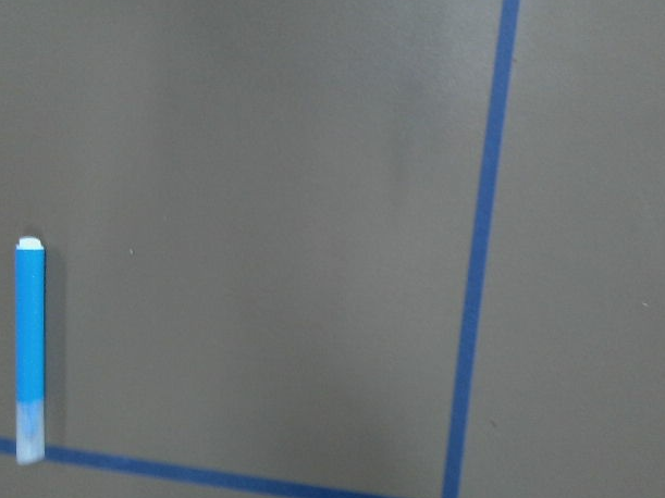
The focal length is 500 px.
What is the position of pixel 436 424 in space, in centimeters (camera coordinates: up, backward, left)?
(-10.3, -29.4, -6.1)

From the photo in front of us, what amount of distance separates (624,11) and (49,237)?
36.1 cm

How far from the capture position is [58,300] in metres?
0.301

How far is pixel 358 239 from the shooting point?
29.5 centimetres

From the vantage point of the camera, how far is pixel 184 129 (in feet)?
0.977

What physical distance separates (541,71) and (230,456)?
29.1cm

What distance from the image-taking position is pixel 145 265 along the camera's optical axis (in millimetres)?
298

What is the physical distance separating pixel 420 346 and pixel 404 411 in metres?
0.040

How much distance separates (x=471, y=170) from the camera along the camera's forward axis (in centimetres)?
29.2

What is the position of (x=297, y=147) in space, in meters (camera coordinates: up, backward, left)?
(0.060, -0.296, 0.021)

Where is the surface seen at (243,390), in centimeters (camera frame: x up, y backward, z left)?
(-8.5, -29.8, 5.3)

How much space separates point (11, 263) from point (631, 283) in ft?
1.202

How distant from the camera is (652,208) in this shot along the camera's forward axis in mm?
288

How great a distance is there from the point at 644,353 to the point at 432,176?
0.159 meters

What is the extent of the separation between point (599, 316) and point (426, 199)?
120 millimetres

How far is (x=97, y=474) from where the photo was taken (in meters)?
0.303

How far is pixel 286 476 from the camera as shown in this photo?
298 millimetres

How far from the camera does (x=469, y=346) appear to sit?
0.962 feet
